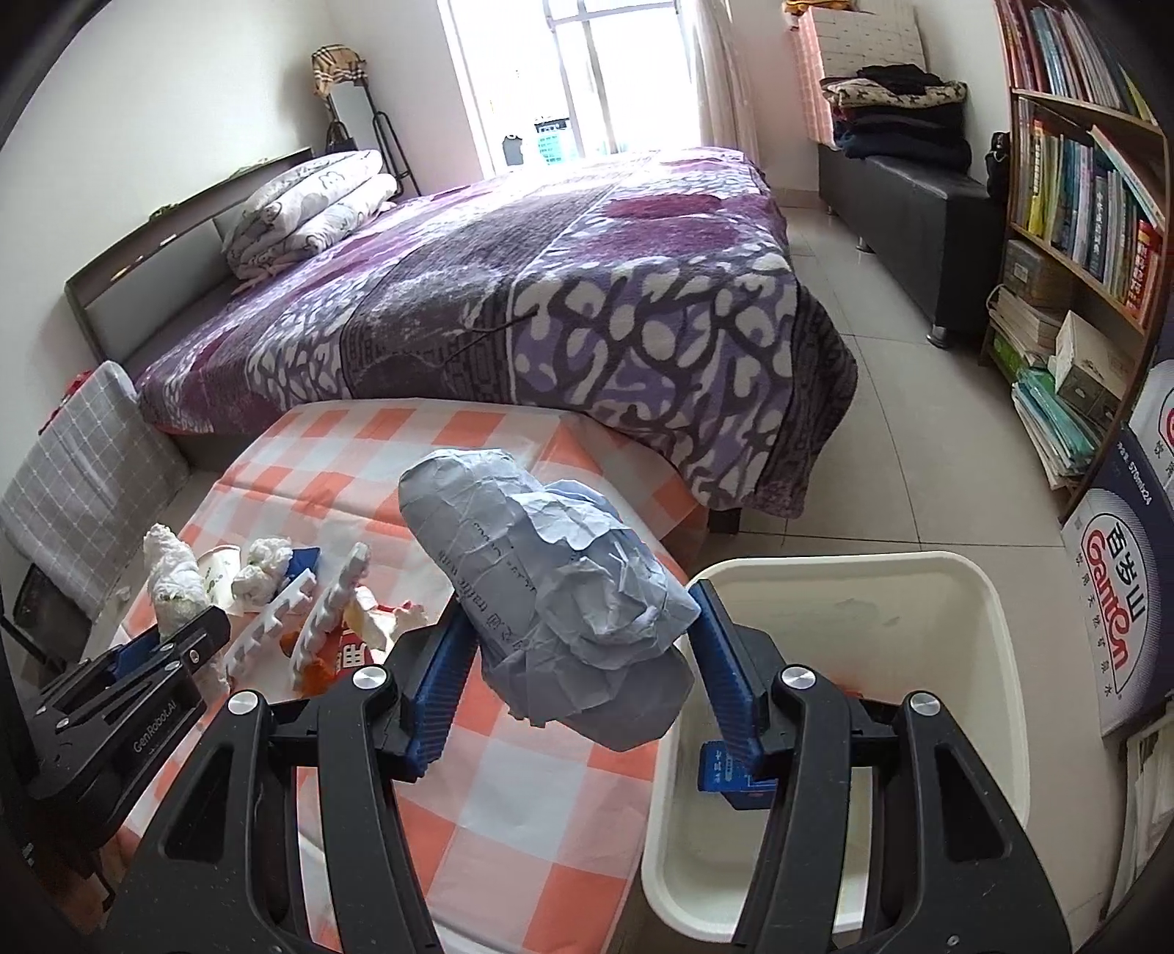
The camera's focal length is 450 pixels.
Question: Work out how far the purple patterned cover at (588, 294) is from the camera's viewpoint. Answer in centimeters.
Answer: 41.0 cm

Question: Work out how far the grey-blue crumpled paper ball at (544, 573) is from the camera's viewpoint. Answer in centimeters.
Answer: 9.5 cm

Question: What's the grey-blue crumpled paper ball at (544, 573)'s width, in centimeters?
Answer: 4.4 cm

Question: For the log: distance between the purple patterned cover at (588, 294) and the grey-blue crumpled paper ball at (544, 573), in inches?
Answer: 14.6 in

